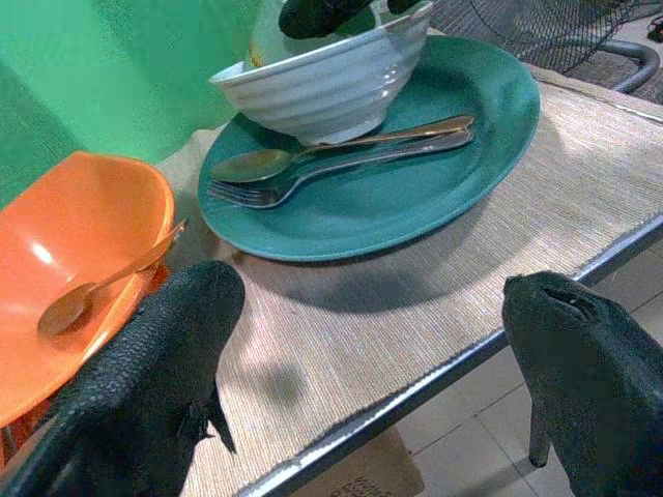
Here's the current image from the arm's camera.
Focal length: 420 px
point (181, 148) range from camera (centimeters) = 40.1
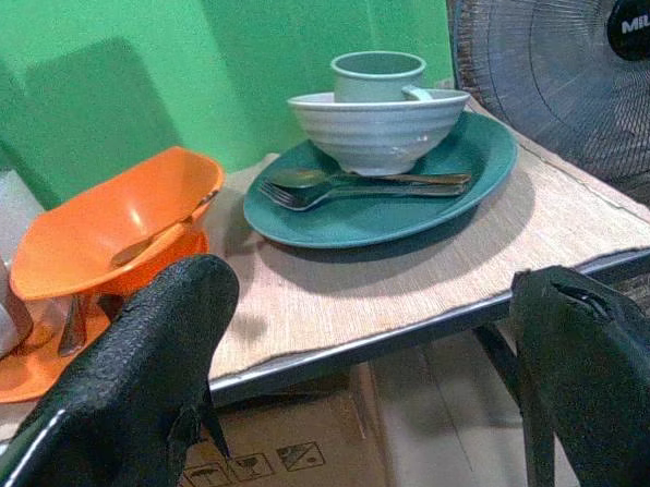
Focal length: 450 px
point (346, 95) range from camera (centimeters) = 35.4
